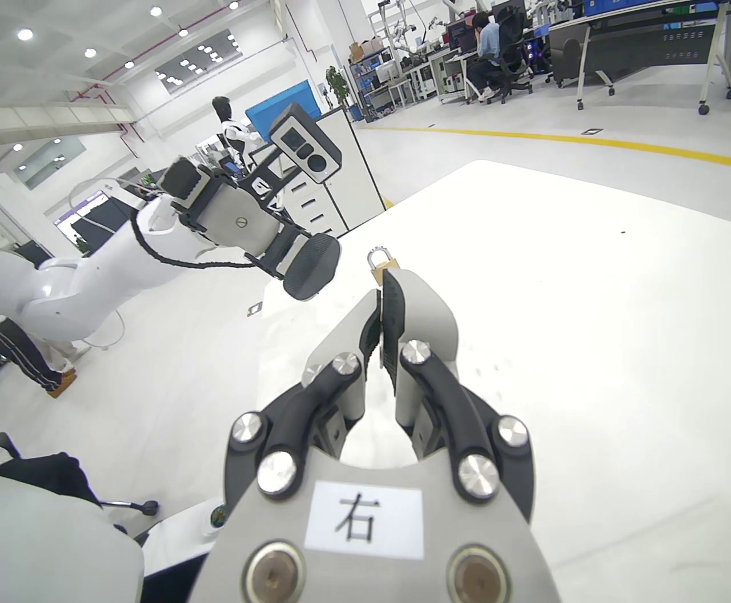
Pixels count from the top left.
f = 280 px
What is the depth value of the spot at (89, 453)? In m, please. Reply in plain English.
The range from the camera to the spot at (89, 453) is 1.7 m.
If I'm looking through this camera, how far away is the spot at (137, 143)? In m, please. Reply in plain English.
From the viewpoint of this photo, the spot at (137, 143) is 5.0 m away.
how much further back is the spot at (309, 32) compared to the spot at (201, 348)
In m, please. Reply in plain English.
The additional distance from the camera to the spot at (309, 32), beyond the spot at (201, 348), is 3.0 m.
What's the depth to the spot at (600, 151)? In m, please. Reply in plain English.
The spot at (600, 151) has a depth from the camera of 1.8 m.
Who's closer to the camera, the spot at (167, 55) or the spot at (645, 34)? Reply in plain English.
For the spot at (167, 55) versus the spot at (645, 34), closer to the camera is the spot at (645, 34).
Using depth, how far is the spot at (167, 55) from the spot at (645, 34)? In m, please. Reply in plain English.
The direct distance between the spot at (167, 55) and the spot at (645, 34) works out to 7.0 m.
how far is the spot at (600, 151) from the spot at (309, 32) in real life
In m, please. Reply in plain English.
Between the spot at (309, 32) and the spot at (600, 151), the distance is 5.9 m.
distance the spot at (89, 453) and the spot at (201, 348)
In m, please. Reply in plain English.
The distance separating the spot at (89, 453) and the spot at (201, 348) is roughly 1.0 m.
